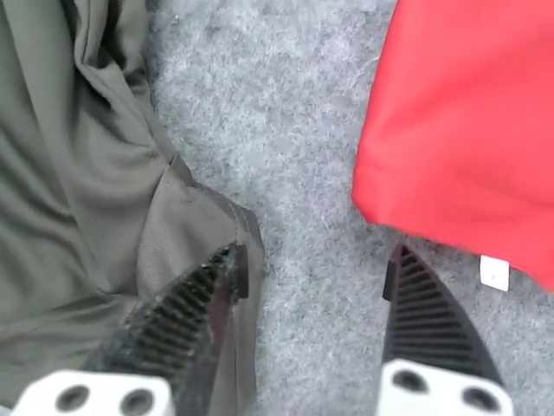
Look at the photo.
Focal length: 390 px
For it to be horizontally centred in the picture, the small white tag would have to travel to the left.
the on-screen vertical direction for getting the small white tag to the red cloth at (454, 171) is up
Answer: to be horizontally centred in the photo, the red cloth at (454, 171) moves left.
